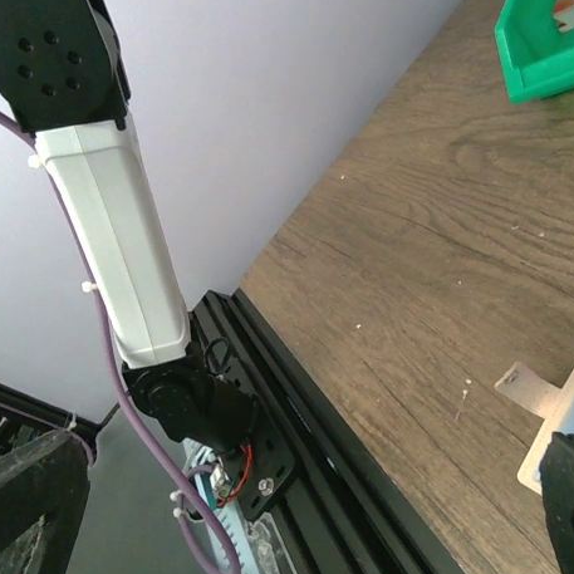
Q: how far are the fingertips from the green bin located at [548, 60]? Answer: 440 millimetres
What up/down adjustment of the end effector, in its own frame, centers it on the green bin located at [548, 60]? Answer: up: 70 millimetres
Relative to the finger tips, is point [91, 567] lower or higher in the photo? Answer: lower
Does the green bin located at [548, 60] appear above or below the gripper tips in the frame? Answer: above
